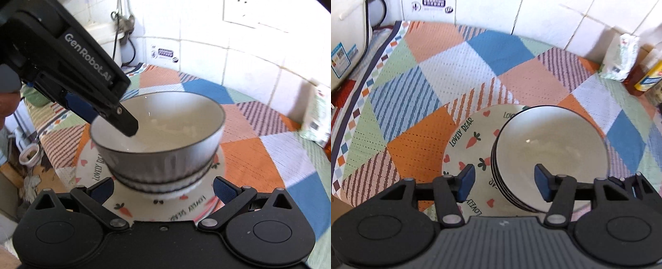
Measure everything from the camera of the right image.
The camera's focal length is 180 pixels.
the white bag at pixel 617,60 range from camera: 35.2 centimetres
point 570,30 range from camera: 36.6 centimetres
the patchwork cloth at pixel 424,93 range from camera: 30.8 centimetres
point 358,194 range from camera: 22.0 centimetres
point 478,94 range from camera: 32.6 centimetres
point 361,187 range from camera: 22.6 centimetres
